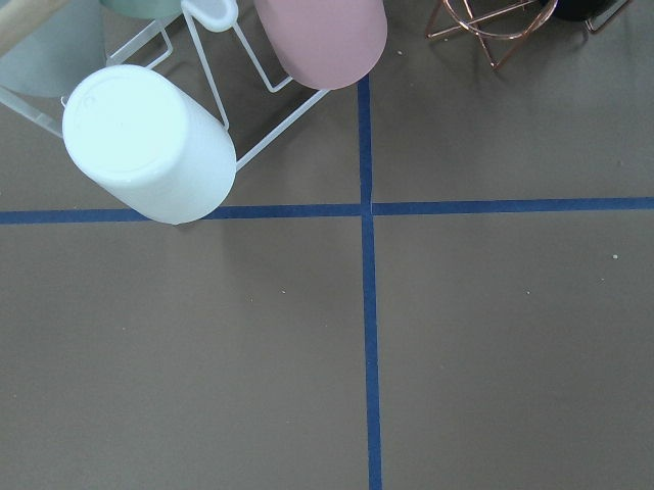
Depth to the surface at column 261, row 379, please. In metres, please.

0.366

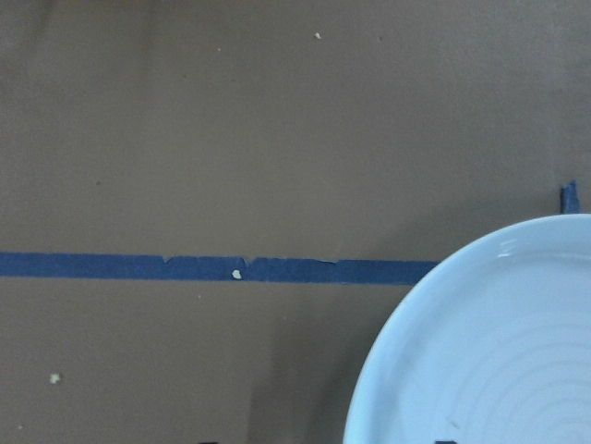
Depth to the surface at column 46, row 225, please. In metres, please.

0.171

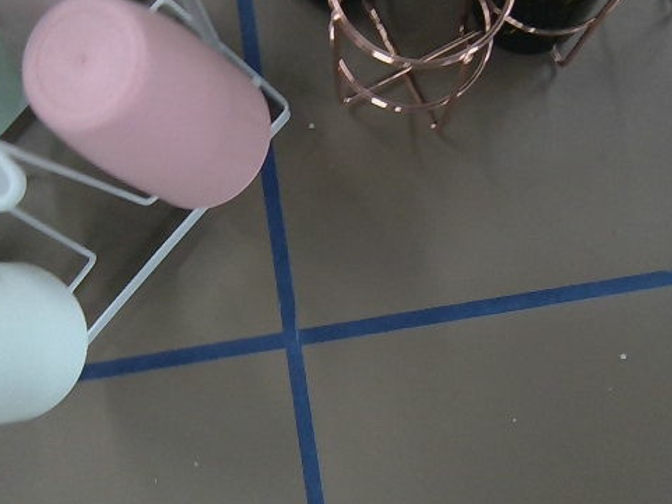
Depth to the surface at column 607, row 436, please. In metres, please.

0.378

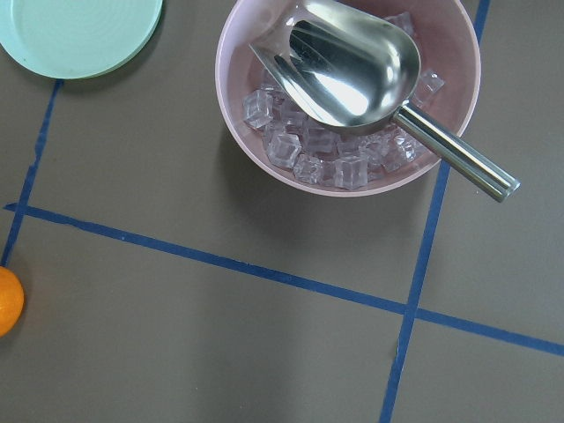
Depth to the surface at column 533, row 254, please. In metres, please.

0.381

